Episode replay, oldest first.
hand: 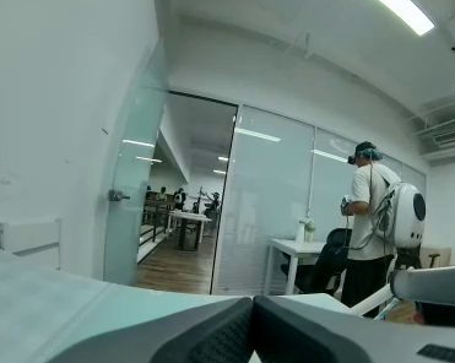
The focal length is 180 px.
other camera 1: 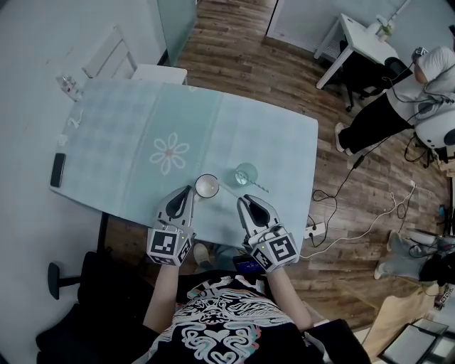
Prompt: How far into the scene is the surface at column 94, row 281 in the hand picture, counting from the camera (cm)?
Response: 42

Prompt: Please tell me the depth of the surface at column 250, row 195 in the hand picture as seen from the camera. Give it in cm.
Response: 213

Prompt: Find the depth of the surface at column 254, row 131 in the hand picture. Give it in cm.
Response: 224

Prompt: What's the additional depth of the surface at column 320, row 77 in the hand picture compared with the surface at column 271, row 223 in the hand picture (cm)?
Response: 41

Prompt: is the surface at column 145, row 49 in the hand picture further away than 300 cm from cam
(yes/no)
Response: No.

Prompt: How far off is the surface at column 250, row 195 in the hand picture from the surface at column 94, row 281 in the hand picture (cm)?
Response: 183

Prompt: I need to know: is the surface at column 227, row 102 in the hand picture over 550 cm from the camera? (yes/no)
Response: No.

